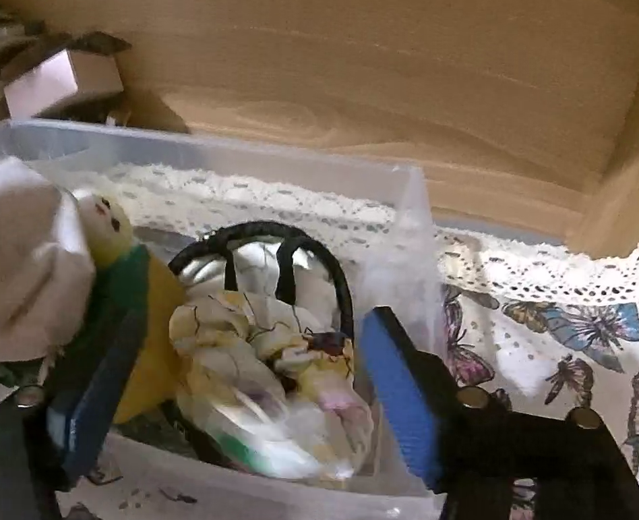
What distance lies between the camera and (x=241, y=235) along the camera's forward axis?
0.685ft

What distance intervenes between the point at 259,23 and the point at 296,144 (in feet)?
0.34

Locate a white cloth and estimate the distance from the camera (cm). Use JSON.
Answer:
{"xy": [16, 277], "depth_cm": 12.5}

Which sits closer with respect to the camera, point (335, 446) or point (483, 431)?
point (483, 431)

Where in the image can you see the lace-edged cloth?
(562,318)

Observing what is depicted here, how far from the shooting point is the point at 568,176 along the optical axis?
31.4 cm

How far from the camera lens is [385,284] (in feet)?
0.79

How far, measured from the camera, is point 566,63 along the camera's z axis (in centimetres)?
25.2

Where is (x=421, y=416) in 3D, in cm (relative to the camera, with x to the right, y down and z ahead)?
(2.1, 3.1, 7.7)

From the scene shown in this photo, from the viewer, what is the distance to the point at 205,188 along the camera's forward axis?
0.28 m

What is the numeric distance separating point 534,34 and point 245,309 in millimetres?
275

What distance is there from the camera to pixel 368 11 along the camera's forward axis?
25.2 centimetres

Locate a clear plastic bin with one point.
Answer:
(206, 156)

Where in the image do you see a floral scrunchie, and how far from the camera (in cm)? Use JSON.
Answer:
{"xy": [274, 359], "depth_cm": 15.0}

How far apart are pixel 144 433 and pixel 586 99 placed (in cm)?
36.8

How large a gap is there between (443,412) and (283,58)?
0.909ft

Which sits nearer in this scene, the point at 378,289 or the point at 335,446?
the point at 335,446

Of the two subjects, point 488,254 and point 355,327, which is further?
point 488,254

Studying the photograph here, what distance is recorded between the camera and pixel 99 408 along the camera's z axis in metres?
0.07

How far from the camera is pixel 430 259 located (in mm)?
161

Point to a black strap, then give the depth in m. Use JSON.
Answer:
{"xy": [257, 231], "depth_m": 0.210}

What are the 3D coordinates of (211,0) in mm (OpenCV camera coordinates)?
(-74, -189, 253)
